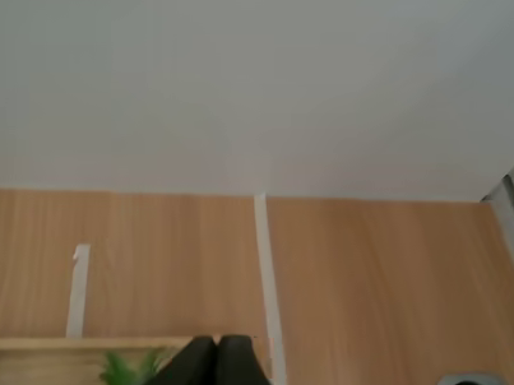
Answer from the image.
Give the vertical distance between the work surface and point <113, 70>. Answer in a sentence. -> It's 16 cm up.
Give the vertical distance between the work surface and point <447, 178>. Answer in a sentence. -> It's 4 cm up.
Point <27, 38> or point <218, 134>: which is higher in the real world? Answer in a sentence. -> It's point <27, 38>.
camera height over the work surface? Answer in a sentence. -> The camera is at 41 cm.
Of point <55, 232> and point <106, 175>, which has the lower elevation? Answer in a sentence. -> It's point <55, 232>.
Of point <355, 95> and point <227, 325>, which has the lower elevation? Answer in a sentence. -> Point <227, 325> is lower.
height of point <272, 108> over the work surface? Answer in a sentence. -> Its height is 13 cm.
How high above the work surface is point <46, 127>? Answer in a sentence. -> Its height is 9 cm.
